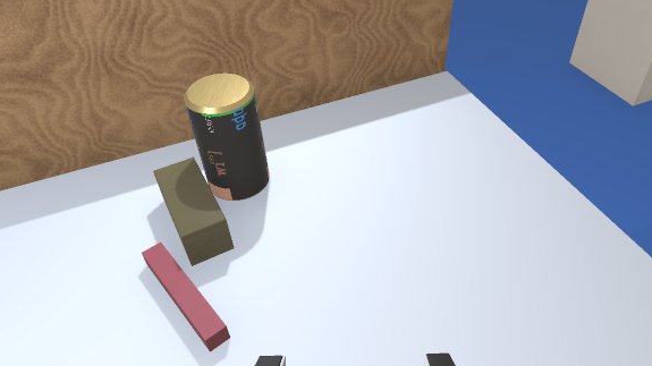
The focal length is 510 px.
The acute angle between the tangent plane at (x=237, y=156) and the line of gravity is 0°.
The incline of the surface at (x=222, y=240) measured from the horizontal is 90°.
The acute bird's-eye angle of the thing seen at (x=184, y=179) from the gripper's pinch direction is 60°.
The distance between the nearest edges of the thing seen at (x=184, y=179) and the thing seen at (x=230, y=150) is 0.5 centimeters.
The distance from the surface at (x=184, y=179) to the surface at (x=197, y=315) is 14.5 centimeters.
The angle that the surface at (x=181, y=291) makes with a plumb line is 90°.
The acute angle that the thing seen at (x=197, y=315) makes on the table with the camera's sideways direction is 51°.
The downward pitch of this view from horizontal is 44°.
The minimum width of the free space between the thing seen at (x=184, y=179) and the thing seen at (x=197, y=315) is 1.1 centimeters.
